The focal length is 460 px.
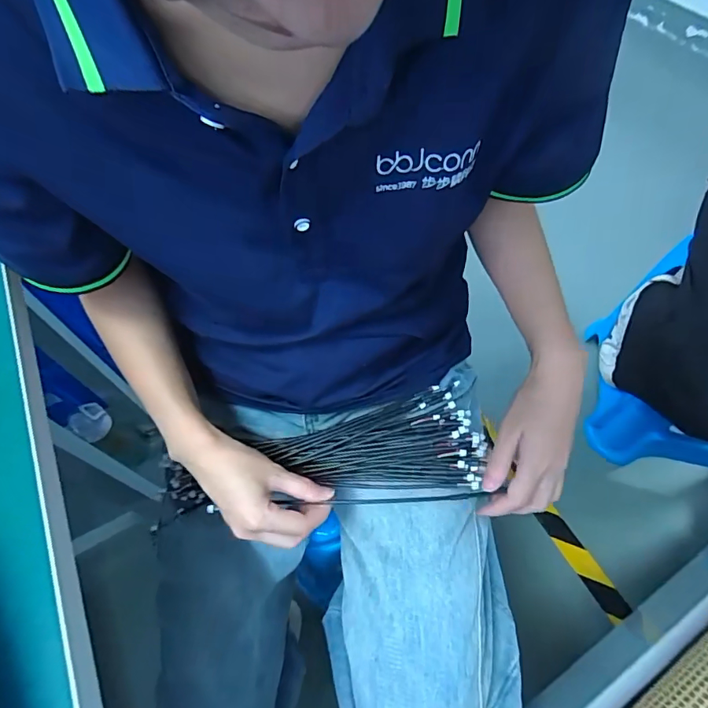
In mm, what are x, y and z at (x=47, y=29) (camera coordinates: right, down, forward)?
(-133, -141, 197)

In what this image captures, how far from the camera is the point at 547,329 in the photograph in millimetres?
383

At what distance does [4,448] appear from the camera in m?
0.523

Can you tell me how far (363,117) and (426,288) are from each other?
0.193m

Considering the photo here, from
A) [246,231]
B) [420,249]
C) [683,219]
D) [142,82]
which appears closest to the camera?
[142,82]

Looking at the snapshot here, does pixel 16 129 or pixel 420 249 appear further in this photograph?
pixel 420 249

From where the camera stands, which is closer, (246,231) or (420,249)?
(246,231)

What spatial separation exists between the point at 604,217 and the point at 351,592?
6.341 ft

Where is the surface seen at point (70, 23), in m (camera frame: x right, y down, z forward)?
(-0.121, -0.142, 0.195)

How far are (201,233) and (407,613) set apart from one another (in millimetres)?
328

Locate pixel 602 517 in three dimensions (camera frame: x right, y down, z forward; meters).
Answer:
(0.561, 0.368, 1.026)

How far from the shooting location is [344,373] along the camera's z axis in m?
0.414

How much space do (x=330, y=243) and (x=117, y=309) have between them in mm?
197

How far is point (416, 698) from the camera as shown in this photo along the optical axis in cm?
34.1

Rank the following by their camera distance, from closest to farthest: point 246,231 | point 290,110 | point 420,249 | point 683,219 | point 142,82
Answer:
point 142,82 → point 290,110 → point 246,231 → point 420,249 → point 683,219

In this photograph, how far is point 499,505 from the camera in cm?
38.3

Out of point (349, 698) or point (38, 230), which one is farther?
point (349, 698)

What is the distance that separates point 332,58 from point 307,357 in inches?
8.64

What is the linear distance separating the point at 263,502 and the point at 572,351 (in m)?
0.279

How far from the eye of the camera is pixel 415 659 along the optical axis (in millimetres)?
352

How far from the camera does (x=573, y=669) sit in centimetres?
80.8

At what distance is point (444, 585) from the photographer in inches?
14.83

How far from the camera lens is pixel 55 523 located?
252 mm
